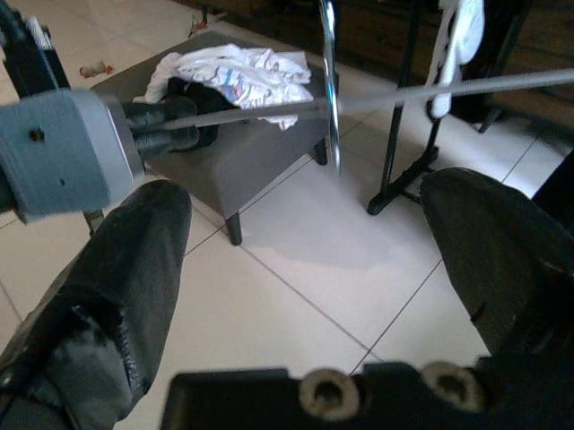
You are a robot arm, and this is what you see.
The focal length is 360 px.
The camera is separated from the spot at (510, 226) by 7.0 cm.
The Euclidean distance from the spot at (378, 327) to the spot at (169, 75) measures 78.9 cm.
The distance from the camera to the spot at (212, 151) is 83.3 cm.
